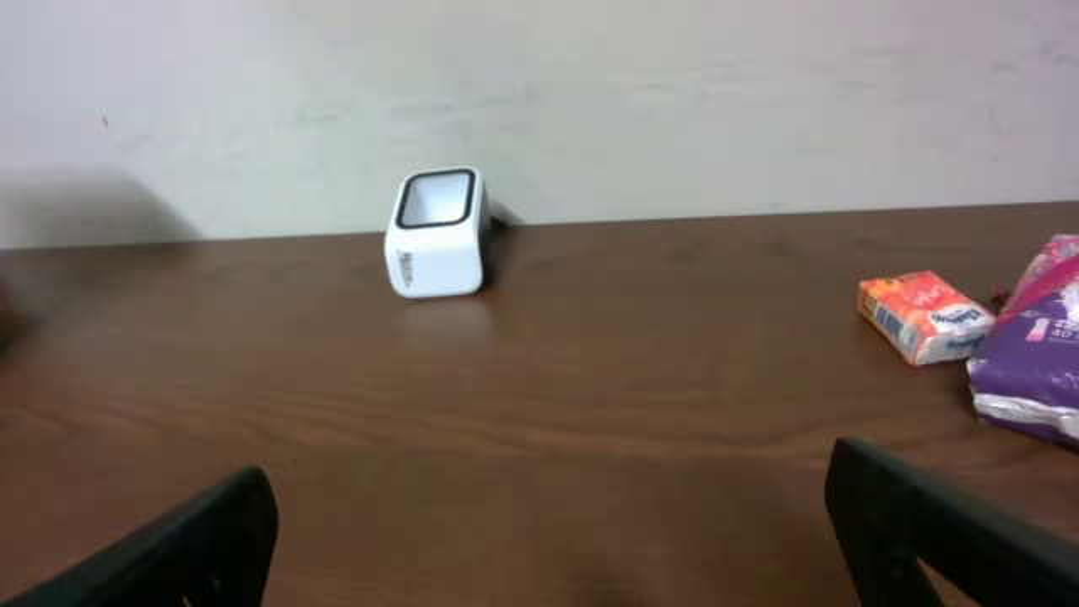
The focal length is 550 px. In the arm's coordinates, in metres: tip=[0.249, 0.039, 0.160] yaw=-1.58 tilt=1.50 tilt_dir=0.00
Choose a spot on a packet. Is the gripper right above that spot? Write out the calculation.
Packet: pixel (931, 321)
Spot straight below the gripper: below the picture
Error right in the picture ≈ 0.241 m
Error up in the picture ≈ 0.237 m
Picture right, in the arm's axes = (cos(yaw), sin(yaw)) = (cos(-1.58), sin(-1.58)) = (-0.009, -1.000)
Picture up, in the arm's axes = (-sin(yaw), cos(yaw)) = (1.000, -0.009)
Move = error right * picture right + error up * picture up = 0.241 * (-0.009, -1.000) + 0.237 * (1.000, -0.009) = (0.235, -0.243) m
New position = tip + move = (0.249, 0.039) + (0.235, -0.243) = (0.484, -0.204) m
Distance to move = sqrt(0.235^2 + (-0.243)^2) = 0.338 m
Lined up (within 0.02 m)? 0.338 >= 0.02, so no
